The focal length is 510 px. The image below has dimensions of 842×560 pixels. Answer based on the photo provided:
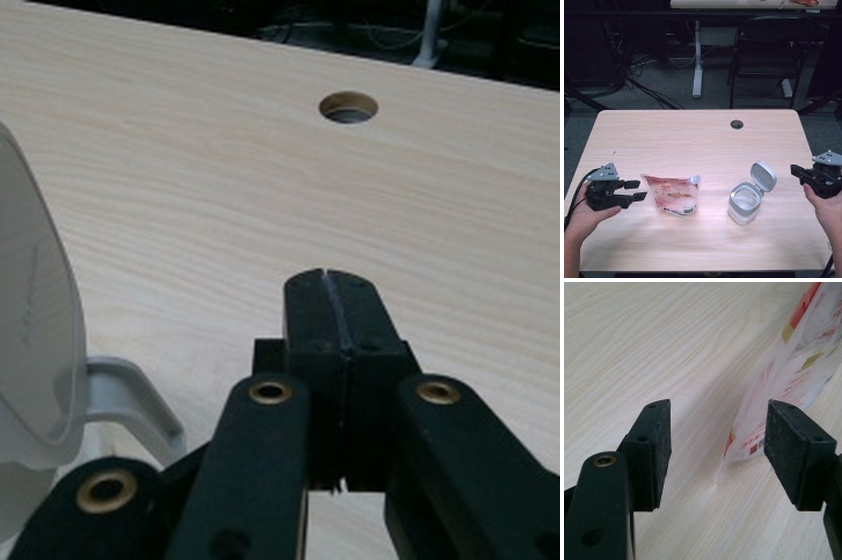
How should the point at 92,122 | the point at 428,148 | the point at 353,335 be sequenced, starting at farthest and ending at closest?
the point at 92,122 > the point at 428,148 > the point at 353,335

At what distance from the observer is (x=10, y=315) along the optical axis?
0.11 metres

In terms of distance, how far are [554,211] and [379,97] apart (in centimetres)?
17.6

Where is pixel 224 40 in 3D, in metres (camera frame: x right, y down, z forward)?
(-0.055, -0.242, 0.510)

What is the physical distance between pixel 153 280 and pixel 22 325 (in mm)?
198

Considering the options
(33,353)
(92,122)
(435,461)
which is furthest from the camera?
(92,122)

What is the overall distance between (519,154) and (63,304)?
34.1 centimetres

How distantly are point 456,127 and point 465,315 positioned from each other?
7.20 inches

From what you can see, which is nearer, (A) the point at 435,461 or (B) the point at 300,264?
(A) the point at 435,461

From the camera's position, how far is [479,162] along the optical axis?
0.37 meters

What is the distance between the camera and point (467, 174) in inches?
14.21

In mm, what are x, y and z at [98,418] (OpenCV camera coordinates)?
(-58, 45, 163)

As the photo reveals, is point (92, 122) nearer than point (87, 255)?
No

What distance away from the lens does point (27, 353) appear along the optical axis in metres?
0.12

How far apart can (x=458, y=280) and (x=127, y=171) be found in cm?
25.1

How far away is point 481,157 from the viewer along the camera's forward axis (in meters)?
0.37

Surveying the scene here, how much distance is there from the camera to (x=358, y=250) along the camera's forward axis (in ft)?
1.05

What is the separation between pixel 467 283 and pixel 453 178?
9.6 centimetres

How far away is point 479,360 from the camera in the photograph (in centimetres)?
26.6

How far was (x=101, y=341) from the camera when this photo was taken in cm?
28.7

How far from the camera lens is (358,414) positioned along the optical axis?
0.08 m

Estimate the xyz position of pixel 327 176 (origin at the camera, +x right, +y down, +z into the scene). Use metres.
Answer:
(0.035, -0.075, 0.367)

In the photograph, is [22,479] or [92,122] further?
[92,122]
